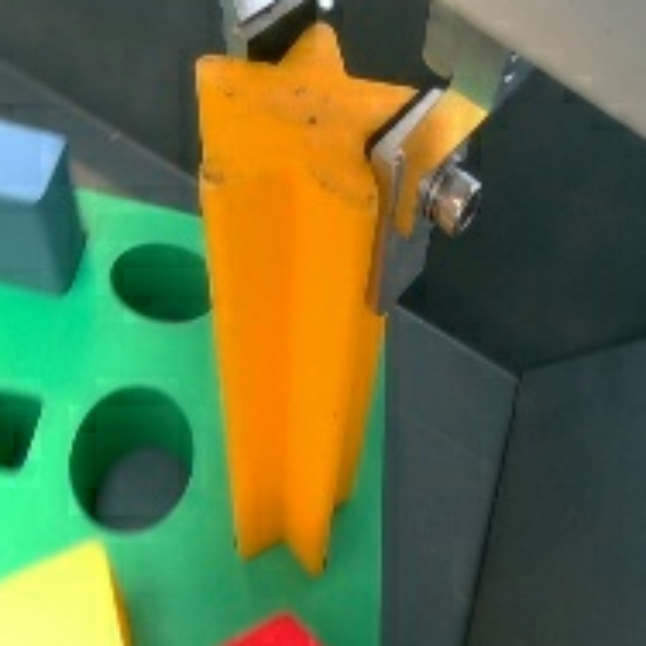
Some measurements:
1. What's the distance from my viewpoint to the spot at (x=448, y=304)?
34.4 centimetres, roughly.
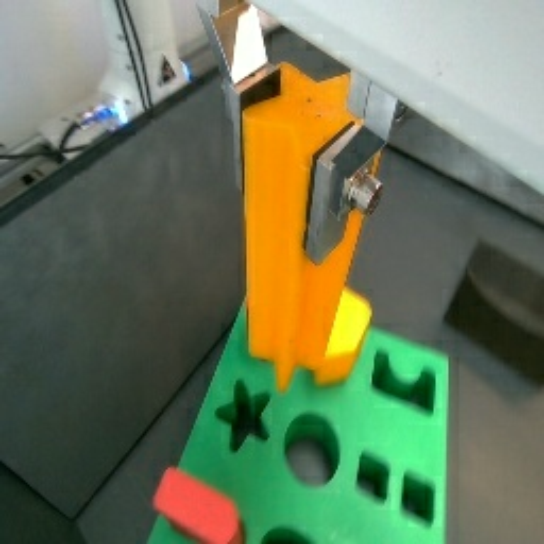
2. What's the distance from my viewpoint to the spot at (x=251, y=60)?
13.1 centimetres, roughly.
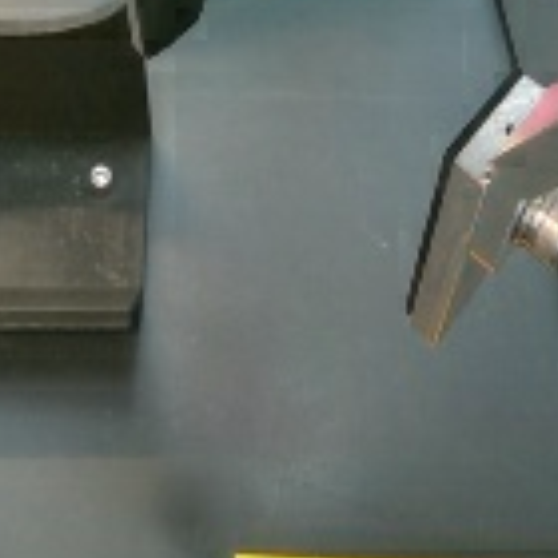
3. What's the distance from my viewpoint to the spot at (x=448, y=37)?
37.6 centimetres, roughly.
